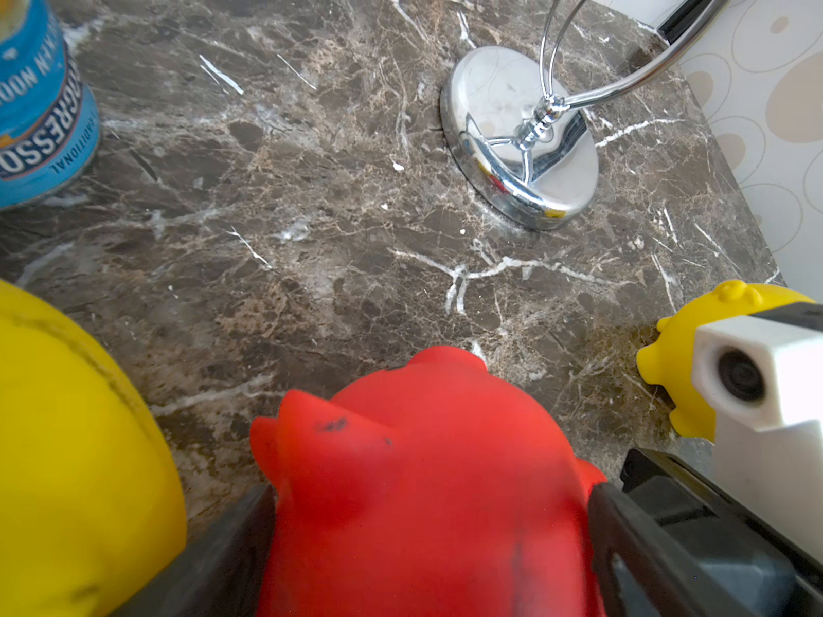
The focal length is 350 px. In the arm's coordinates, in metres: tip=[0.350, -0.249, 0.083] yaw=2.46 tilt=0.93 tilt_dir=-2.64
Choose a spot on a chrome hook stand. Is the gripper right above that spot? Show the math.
Chrome hook stand: at (519, 140)
Where the gripper would land: (428, 503)
Gap right in the picture ≈ 0.099 m
Gap up in the picture ≈ 0.212 m
Picture right, in the arm's axes = (cos(yaw), sin(yaw)) = (cos(2.46), sin(2.46)) = (-0.777, 0.630)
Picture up, in the arm's axes = (-sin(yaw), cos(yaw)) = (-0.630, -0.777)
Move = gap right × picture right + gap up × picture up = 0.099 × (-0.777, 0.630) + 0.212 × (-0.630, -0.777) = (-0.210, -0.102) m
New position = tip + move = (0.350, -0.249) + (-0.210, -0.102) = (0.140, -0.351) m
Length of the move = √((-0.210)² + (-0.102)²) = 0.233 m
Lined up (within 0.02 m)? 0.233 ≥ 0.02, so no
